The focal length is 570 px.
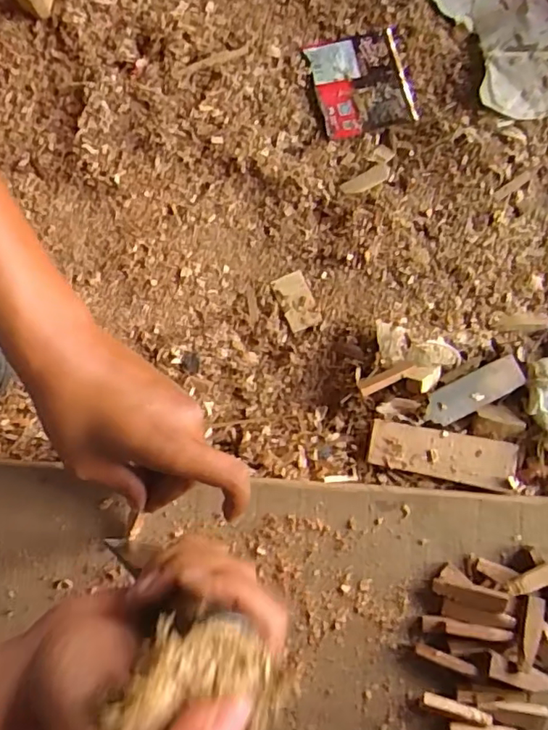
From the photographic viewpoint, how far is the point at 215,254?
0.486 meters

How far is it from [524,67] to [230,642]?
545 mm

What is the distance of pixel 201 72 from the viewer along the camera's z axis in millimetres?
492

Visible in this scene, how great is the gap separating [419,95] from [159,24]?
0.784 feet

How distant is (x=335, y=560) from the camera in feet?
1.313

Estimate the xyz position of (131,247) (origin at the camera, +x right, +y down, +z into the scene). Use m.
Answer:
(-0.119, -0.098, 0.476)

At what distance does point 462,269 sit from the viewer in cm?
48.5

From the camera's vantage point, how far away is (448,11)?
0.531 metres

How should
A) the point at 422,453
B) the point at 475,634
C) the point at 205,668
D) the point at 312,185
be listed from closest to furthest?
the point at 205,668
the point at 475,634
the point at 422,453
the point at 312,185

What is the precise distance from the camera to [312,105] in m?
0.515

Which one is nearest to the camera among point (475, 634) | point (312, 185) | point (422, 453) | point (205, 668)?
point (205, 668)

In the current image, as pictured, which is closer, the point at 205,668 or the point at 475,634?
the point at 205,668

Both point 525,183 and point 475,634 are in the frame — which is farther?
point 525,183

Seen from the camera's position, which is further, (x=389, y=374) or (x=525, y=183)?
(x=525, y=183)

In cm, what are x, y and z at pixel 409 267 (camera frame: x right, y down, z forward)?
(11.5, -8.3, 48.6)

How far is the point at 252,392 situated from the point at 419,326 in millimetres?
148

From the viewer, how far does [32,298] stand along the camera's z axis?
0.307m

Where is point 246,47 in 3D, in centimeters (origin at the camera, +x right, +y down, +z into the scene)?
(-2.4, -28.4, 50.9)

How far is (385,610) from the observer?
1.300ft

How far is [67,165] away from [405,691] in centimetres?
47.5

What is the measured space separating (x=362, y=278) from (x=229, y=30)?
0.843 ft

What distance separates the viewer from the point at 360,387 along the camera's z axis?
44.6cm

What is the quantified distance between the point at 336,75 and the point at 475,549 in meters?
0.420
